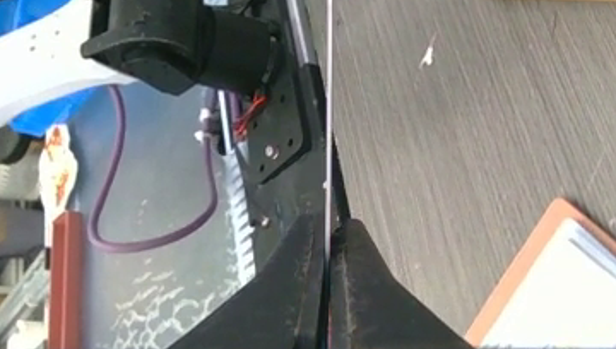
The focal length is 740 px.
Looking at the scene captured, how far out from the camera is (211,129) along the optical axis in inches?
26.25

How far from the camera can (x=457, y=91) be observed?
1.417 feet

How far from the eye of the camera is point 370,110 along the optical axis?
1.630 feet

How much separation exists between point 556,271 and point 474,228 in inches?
2.77

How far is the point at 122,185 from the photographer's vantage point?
0.827 m

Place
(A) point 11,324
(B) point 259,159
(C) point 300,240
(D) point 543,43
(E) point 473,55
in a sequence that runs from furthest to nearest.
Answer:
1. (A) point 11,324
2. (B) point 259,159
3. (E) point 473,55
4. (D) point 543,43
5. (C) point 300,240

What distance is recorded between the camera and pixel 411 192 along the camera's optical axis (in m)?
0.453

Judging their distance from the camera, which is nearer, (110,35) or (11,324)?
(110,35)

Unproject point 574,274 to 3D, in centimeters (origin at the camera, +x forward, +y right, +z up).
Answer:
(33.4, 12.2, -4.5)

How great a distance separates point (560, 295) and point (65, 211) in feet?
2.296

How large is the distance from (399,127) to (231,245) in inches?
8.03

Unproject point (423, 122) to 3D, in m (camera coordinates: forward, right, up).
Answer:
(0.453, 0.072, 0.032)

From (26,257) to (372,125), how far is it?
360.6 centimetres

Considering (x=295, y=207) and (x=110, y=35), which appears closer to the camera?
(x=110, y=35)

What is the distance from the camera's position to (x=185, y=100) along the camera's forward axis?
72.8 cm

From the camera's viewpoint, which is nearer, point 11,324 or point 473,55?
point 473,55

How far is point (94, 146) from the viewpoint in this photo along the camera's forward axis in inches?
35.71

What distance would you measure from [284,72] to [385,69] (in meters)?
0.109

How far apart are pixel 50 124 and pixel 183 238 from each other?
1.246ft

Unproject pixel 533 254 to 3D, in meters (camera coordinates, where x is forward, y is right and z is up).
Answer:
(0.363, 0.111, -0.039)

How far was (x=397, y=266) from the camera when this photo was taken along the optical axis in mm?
453

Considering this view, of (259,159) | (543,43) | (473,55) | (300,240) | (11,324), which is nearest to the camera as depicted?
(300,240)

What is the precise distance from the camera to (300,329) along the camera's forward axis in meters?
0.087
